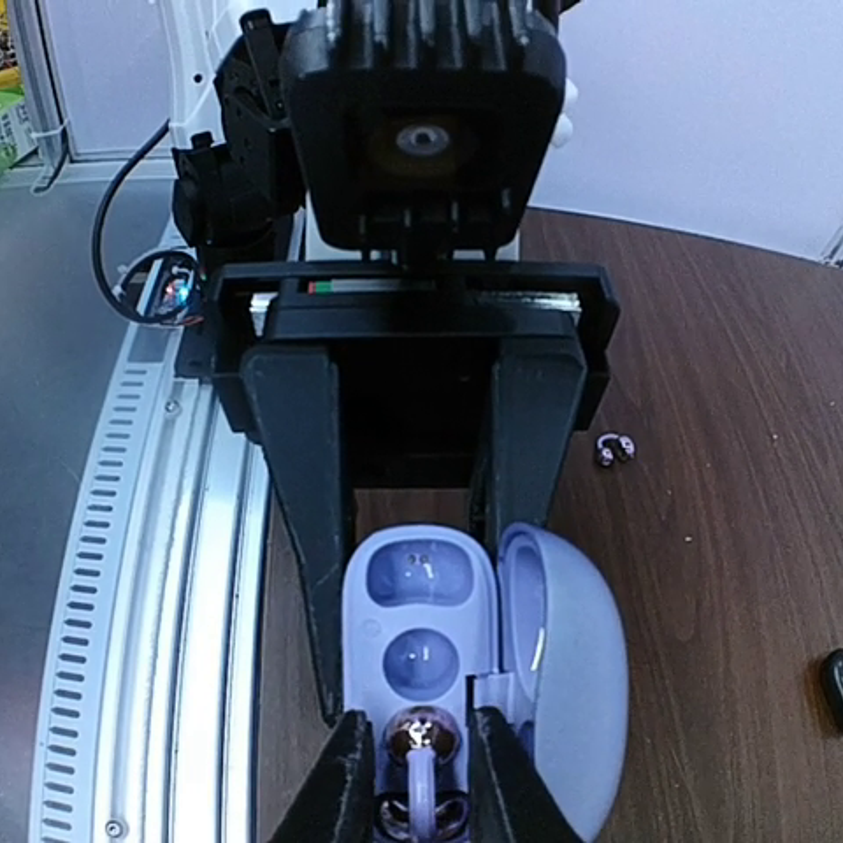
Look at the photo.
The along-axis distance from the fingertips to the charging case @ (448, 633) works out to 1.2 cm.
